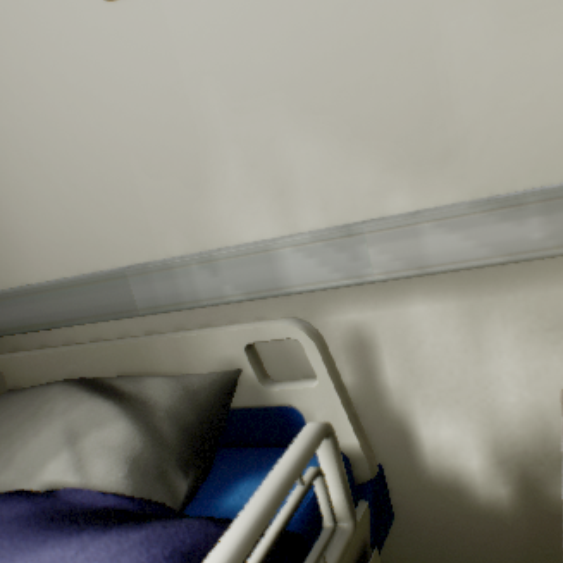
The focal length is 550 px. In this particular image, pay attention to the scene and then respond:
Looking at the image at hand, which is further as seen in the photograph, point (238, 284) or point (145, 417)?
point (238, 284)

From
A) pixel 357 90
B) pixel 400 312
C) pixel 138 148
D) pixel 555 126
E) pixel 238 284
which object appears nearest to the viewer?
pixel 555 126

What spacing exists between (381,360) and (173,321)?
448 millimetres

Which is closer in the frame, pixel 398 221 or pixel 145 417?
pixel 398 221

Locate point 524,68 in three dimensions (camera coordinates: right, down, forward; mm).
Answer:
(347, -303, 757)

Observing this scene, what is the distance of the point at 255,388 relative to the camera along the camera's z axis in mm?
1029

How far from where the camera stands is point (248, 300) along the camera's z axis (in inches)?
39.9

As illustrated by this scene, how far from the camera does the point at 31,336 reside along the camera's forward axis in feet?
4.51

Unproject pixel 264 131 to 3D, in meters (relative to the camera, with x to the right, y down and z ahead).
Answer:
(-0.02, -0.26, 0.97)

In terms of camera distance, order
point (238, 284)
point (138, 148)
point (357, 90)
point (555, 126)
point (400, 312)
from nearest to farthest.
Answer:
point (555, 126) < point (357, 90) < point (400, 312) < point (238, 284) < point (138, 148)

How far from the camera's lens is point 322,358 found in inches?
37.3

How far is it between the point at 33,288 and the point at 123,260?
22 centimetres

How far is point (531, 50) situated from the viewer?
75 centimetres

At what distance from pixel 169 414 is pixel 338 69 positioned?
2.05 feet

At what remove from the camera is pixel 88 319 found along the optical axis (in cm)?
121

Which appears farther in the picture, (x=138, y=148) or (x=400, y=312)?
(x=138, y=148)

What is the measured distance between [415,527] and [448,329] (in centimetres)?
42

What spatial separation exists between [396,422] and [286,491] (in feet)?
1.30

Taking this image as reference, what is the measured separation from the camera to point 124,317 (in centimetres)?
116

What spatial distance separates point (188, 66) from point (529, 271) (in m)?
0.67

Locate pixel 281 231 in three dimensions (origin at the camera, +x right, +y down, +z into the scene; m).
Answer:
(0.01, -0.09, 1.00)

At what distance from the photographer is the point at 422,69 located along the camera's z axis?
82 cm

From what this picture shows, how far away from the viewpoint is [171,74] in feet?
3.35
